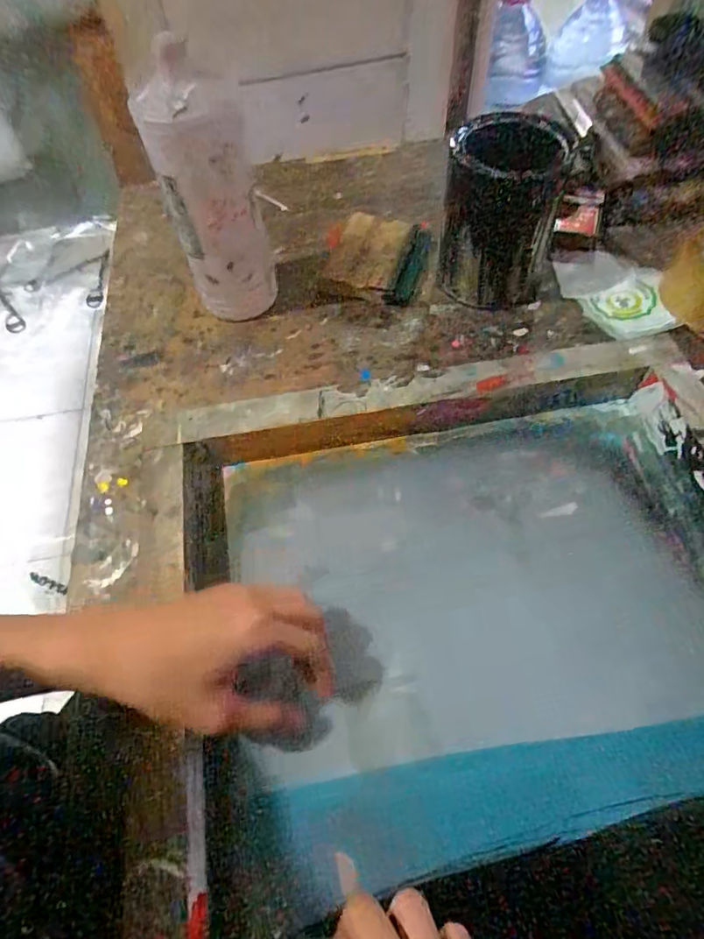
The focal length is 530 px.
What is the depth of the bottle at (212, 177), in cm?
47.1
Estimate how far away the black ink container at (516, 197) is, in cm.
52.7
